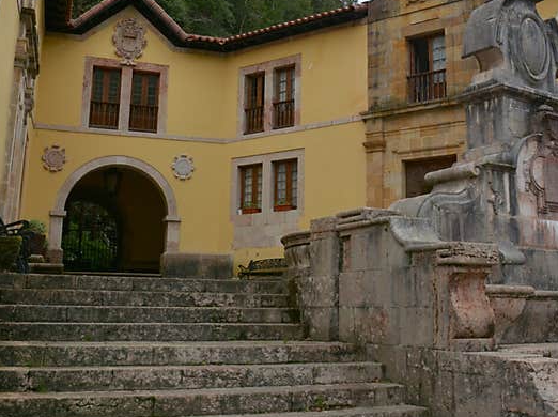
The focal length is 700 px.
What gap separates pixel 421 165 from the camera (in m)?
16.6

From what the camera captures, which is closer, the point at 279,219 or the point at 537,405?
the point at 537,405

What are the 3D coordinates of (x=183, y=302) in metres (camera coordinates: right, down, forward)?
(-0.96, 0.94, 7.22)

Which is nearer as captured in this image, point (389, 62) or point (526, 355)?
point (526, 355)

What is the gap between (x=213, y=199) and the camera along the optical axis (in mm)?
19123

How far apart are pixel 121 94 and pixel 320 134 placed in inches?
212

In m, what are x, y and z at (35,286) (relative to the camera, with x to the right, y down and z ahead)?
(-2.37, 0.75, 7.10)

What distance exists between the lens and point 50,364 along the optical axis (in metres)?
5.43

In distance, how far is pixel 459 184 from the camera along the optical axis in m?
7.12

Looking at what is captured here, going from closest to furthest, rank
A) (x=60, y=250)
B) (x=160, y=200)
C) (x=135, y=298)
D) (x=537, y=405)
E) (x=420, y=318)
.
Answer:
1. (x=537, y=405)
2. (x=420, y=318)
3. (x=135, y=298)
4. (x=60, y=250)
5. (x=160, y=200)

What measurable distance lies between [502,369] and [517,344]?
4.42 ft

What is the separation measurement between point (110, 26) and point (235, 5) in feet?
20.7

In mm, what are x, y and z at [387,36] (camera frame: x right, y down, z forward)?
(2697, -4265, 17148)

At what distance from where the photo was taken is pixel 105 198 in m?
20.6

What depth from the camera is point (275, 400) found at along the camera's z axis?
5171mm

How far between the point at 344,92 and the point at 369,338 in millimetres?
12292

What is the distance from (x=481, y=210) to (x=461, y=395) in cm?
238

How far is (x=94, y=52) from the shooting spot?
1860 cm

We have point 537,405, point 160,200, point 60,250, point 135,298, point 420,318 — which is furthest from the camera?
point 160,200

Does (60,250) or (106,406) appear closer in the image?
(106,406)

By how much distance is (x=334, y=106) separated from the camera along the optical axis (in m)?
17.8

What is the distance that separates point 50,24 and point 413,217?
14179 mm

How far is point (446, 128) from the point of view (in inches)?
632
